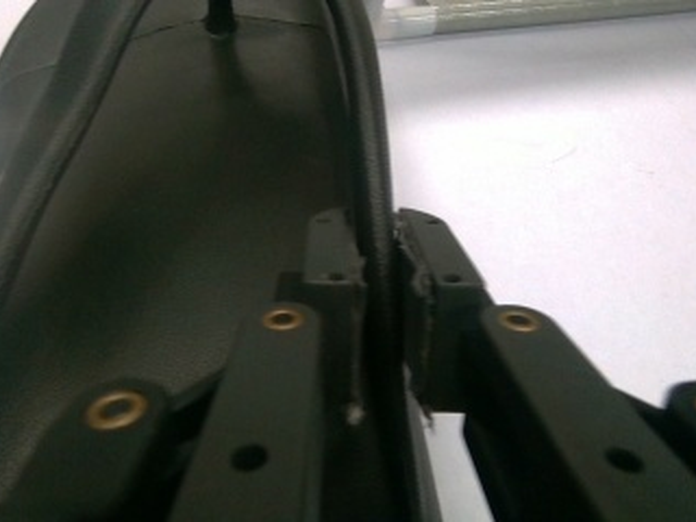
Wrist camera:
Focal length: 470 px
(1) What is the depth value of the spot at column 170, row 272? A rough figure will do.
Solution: 13 cm
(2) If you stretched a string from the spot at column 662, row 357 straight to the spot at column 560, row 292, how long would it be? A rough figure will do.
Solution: 4 cm
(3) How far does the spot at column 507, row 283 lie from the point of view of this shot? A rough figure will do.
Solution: 15 cm
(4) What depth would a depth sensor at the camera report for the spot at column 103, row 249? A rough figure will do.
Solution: 13 cm
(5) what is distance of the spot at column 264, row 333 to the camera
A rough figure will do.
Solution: 7 cm
